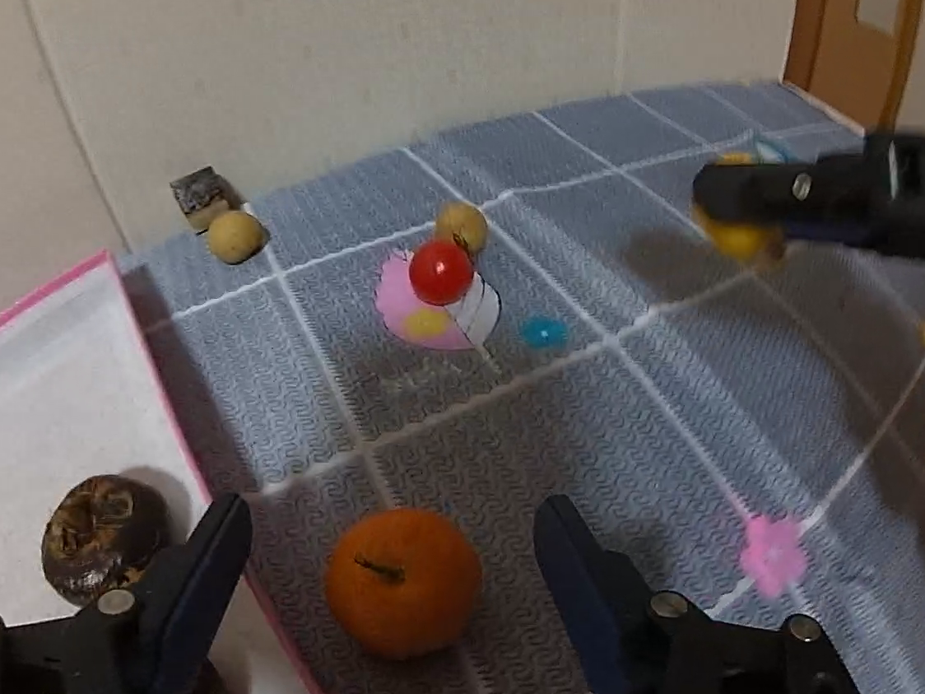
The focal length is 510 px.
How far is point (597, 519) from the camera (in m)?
0.147
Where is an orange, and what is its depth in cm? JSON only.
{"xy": [402, 575], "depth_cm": 11.0}
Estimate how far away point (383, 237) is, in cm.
24.6
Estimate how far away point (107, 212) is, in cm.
25.2
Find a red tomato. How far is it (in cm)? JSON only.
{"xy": [438, 270], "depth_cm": 19.7}
